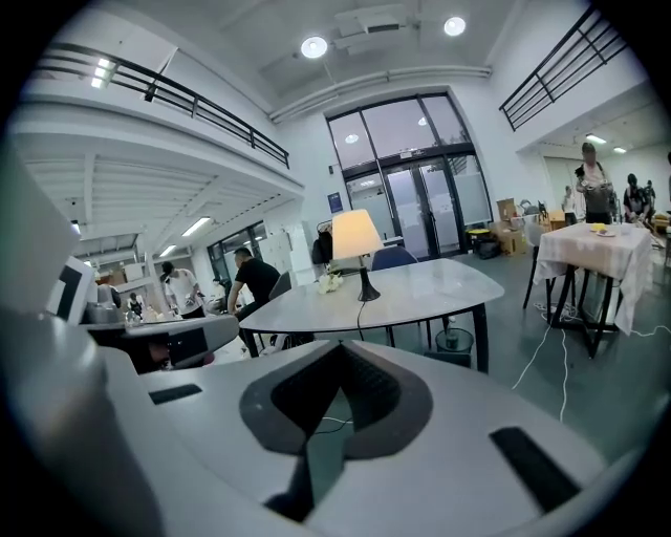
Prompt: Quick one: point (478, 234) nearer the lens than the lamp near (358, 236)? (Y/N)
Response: N

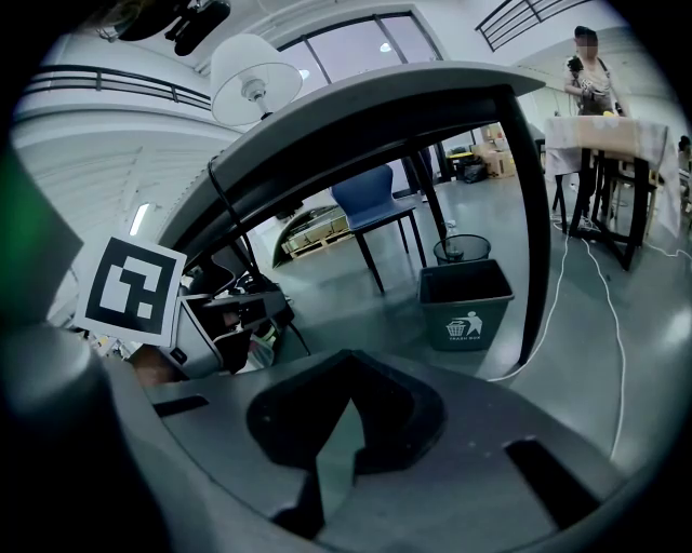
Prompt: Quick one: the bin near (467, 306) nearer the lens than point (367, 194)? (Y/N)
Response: Y

